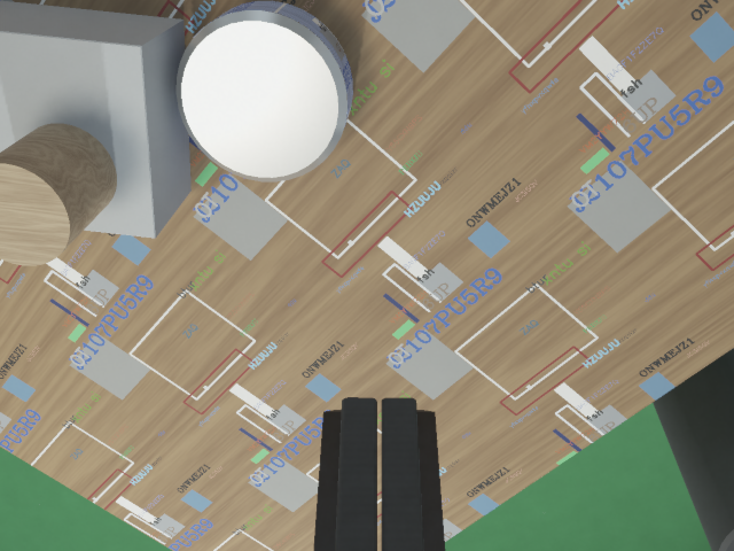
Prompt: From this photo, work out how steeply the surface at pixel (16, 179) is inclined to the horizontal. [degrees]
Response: about 0°

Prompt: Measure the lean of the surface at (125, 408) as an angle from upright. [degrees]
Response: about 90°

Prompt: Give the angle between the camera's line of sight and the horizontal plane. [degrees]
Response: about 60°

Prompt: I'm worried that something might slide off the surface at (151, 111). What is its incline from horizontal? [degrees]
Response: about 89°

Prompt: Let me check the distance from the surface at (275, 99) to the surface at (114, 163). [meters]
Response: about 0.08 meters

